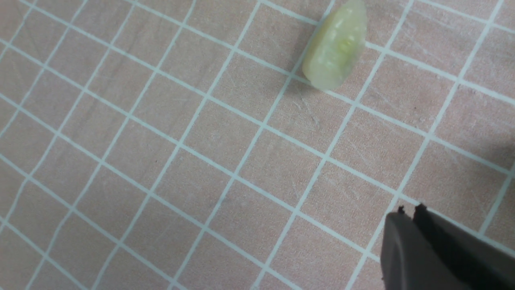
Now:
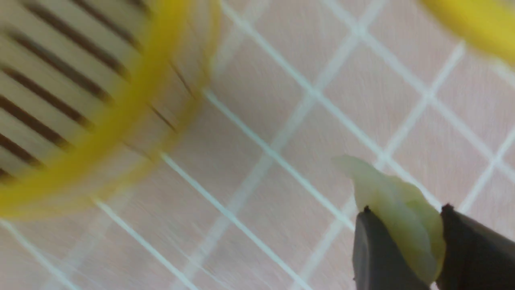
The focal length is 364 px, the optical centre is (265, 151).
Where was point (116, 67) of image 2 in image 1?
out of view
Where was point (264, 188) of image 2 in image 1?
out of view
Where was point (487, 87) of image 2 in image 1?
out of view
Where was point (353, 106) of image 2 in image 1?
out of view
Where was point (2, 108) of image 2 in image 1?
out of view
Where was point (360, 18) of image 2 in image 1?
out of view
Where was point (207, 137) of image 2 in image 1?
out of view
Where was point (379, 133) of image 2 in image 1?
out of view
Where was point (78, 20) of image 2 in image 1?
out of view
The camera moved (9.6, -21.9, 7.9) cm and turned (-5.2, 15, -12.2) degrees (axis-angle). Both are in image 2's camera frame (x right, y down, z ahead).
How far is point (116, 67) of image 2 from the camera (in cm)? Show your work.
Match in image 1: out of view, so can't triangulate
Depth ≈ 16.8 cm
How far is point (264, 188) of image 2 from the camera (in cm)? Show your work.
Match in image 1: out of view, so can't triangulate
Depth ≈ 19.3 cm
